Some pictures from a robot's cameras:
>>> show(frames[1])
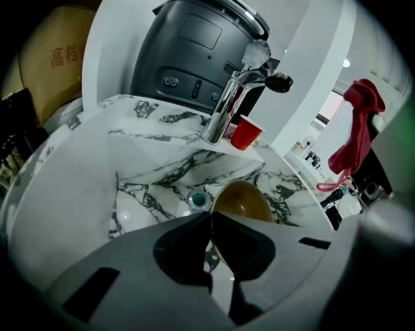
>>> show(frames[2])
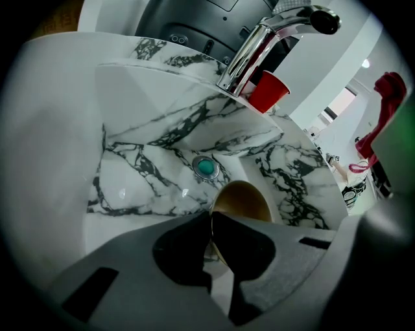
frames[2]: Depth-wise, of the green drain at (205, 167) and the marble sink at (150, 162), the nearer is the marble sink.
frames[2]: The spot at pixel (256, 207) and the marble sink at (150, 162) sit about 19.6 cm from each other.
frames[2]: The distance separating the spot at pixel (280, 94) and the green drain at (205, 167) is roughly 21.9 cm.
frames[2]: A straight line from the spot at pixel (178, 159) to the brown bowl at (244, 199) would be 14.0 cm long.
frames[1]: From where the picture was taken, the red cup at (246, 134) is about 22.3 cm away.
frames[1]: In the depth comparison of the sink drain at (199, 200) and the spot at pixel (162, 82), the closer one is the sink drain at (199, 200).
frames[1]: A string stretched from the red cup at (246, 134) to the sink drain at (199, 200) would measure 20.7 cm.
